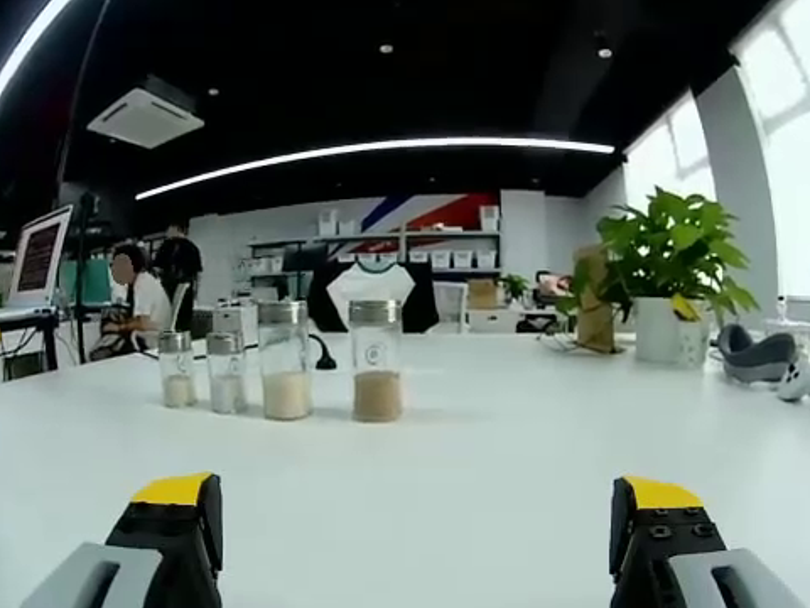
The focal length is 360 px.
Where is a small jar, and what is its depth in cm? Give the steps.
Location: (373, 320)
Endpoints: (354, 361), (399, 360)
Apparent size = √((399 - 354)² + (361 - 360)²) = 45 px
Actual size ≈ 4.5 cm
Depth = focal length · actual size / apparent size = 360 · 4.5 / 45 = 36.0 cm
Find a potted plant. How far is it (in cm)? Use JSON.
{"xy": [674, 257], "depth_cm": 53.7}
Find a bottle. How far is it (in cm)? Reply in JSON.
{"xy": [174, 345], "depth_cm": 34.2}
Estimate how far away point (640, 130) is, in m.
2.78
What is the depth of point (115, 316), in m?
1.65
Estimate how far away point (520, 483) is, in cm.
21.5
